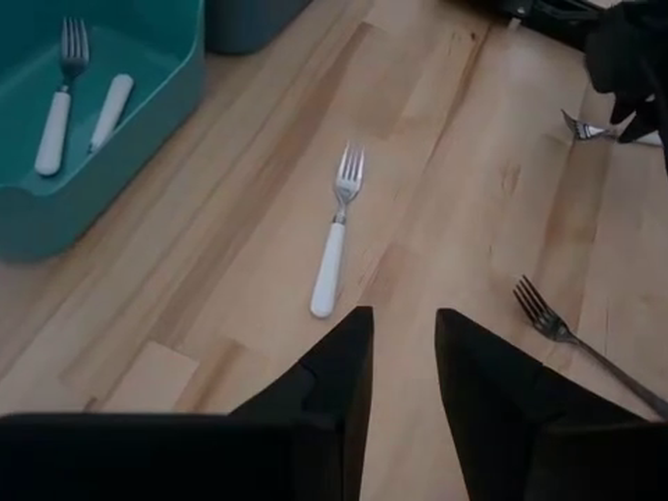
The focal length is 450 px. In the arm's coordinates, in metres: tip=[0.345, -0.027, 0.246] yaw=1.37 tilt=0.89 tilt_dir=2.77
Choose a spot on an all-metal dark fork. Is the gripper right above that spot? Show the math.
All-metal dark fork: pixel (576, 341)
Going straight down, the gripper lands at: (316, 452)
Error right in the image ≈ 0.224 m
Error up in the image ≈ 0.094 m
Image right, in the arm's axes = (cos(yaw), sin(yaw)) = (cos(1.37), sin(1.37)) = (0.199, 0.980)
Image up, in the arm's axes = (-sin(yaw), cos(yaw)) = (-0.980, 0.199)
Move = error right × image right + error up × image up = 0.224 × (0.199, 0.980) + 0.094 × (-0.980, 0.199) = (-0.048, 0.238) m
Target = tip + move = (0.345, -0.027) + (-0.048, 0.238) = (0.297, 0.211) m
Length of the move = √((-0.048)² + 0.238²) = 0.243 m
Lined up (within 0.02 m)? 0.243 ≥ 0.02, so no
